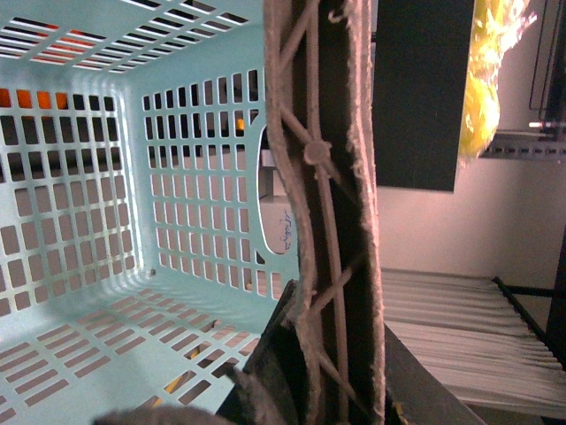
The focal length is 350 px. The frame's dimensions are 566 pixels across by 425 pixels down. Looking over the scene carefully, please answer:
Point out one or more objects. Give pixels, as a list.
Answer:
- brown handle [323,178]

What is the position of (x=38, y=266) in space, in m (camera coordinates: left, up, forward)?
(0.207, -0.042, 0.297)

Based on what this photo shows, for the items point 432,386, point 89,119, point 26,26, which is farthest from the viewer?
point 89,119

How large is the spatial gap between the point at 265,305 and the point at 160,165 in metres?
0.171

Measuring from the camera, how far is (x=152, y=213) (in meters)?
0.366

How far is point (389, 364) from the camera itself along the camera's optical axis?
0.233 feet

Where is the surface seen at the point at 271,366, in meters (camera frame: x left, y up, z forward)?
(0.002, -0.029, 0.070)

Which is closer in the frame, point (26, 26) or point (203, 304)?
point (26, 26)

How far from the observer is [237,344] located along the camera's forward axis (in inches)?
11.24

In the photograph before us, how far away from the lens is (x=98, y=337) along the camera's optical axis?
292 mm

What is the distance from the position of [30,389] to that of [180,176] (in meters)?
0.202

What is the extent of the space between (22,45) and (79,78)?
0.215 ft

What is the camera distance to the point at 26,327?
0.953 ft

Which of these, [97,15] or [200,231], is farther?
[200,231]

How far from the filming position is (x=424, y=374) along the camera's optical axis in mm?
68

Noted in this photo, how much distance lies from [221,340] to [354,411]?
235mm

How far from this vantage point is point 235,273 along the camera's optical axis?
34.0 centimetres

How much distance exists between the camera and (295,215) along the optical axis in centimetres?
7.4
